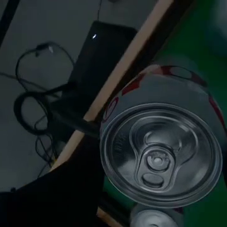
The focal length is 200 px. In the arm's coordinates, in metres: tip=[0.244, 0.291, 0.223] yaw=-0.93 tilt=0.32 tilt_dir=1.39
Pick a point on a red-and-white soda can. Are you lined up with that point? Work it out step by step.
Red-and-white soda can: at (160, 154)
Spot straight below the gripper: (158, 151)
Gap right in the image: about 0.003 m
Gap up in the image: about 0.002 m
Image right, in the arm's axes = (cos(yaw), sin(yaw)) = (cos(-0.93), sin(-0.93)) = (0.598, -0.802)
Image up, in the arm's axes = (-sin(yaw), cos(yaw)) = (0.802, 0.598)
Move = gap right * image right + gap up * image up = 0.003 * (0.598, -0.802) + 0.002 * (0.802, 0.598) = (0.003, -0.001) m
Goal = tip + move = (0.244, 0.291) + (0.003, -0.001) = (0.247, 0.290) m
Distance to move = sqrt(0.003^2 + (-0.001)^2) = 0.003 m
Lined up (within 0.02 m)? 0.003 < 0.02, so yes
